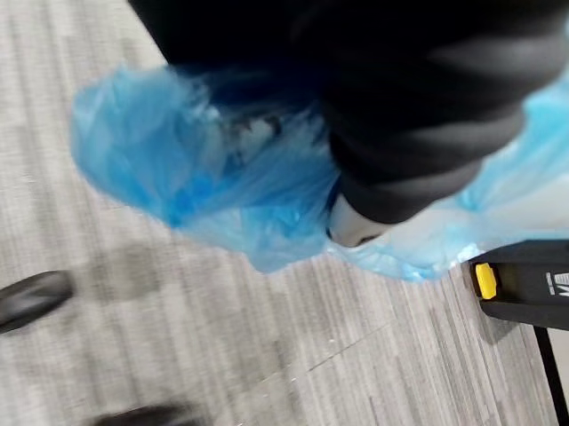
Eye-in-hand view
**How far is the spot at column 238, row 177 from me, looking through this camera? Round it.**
approx. 0.10 m

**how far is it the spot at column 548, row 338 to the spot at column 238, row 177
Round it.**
approx. 1.63 m

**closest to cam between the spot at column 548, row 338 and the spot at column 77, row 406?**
the spot at column 77, row 406

